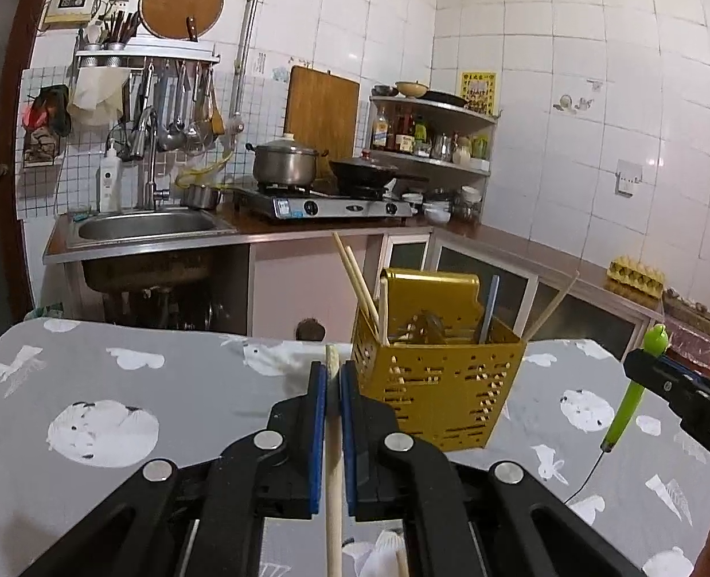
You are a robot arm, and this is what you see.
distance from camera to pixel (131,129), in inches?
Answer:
Approximately 41.5 inches.
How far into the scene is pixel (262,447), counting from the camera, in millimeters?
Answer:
Approximately 72 millimeters.
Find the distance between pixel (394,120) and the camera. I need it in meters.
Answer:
Approximately 1.879 meters.
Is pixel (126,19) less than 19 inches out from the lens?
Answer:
Nope.
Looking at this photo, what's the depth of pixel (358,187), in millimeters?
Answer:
Approximately 1528 millimeters.
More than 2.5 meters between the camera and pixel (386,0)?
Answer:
Nope.
